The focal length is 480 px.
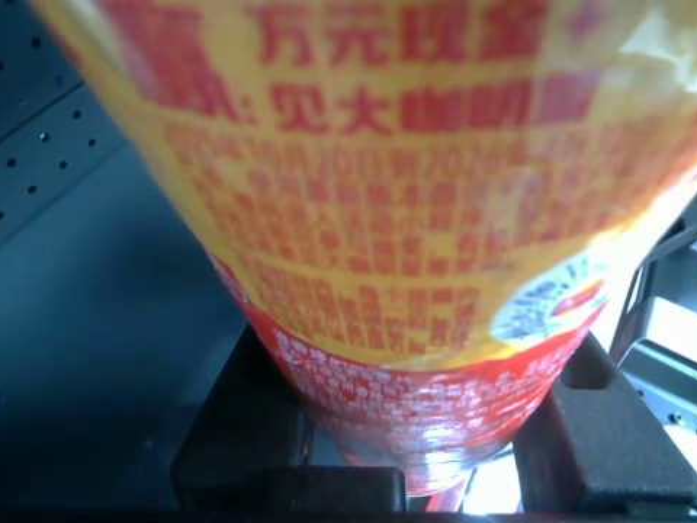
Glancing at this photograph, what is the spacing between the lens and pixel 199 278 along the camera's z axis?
1.021 feet

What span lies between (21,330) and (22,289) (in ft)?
0.085

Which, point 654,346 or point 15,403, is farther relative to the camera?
point 654,346

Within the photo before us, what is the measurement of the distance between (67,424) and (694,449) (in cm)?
41.2

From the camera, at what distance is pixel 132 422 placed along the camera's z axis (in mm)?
262

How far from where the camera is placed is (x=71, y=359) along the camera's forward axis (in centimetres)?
27.3

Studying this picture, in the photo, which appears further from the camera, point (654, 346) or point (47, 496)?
point (654, 346)

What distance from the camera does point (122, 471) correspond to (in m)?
0.250

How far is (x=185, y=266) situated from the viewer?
31.3 centimetres

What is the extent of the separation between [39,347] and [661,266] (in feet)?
1.544

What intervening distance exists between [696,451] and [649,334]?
0.286 feet

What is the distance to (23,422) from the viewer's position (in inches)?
9.97

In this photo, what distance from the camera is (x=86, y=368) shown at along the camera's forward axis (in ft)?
0.892

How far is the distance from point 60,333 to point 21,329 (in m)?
0.020

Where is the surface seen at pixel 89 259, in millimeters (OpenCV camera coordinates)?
(-161, -1, 302)

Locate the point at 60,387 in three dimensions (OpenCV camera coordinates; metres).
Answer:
(-0.158, 0.069, 0.265)

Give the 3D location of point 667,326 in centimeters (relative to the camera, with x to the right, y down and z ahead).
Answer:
(25.3, 5.1, 36.5)

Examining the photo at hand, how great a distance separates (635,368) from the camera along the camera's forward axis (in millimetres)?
369

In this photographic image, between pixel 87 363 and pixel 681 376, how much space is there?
41.3 centimetres

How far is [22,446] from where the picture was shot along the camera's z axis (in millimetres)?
248
